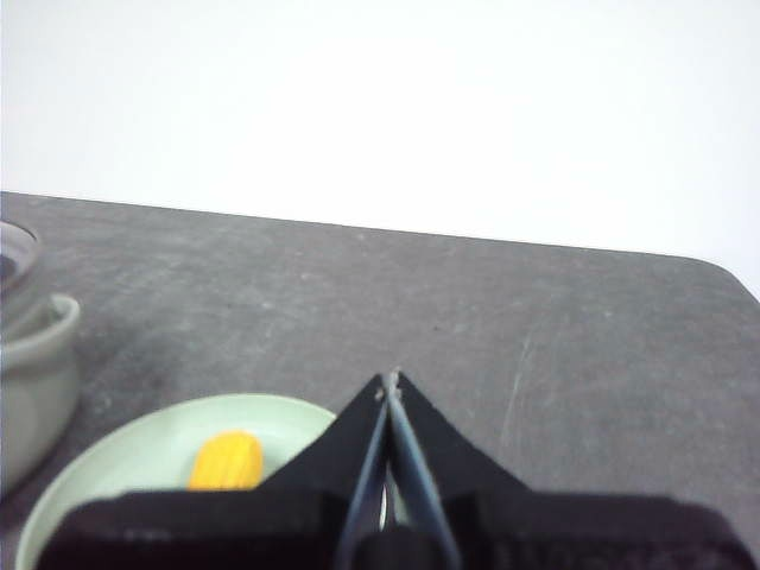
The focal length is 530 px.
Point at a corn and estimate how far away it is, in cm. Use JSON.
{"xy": [230, 460], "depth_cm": 32.6}
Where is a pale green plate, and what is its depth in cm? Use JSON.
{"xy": [149, 454], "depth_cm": 36.7}
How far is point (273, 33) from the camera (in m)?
0.729
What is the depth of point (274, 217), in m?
0.846
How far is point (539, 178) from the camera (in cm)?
75.3
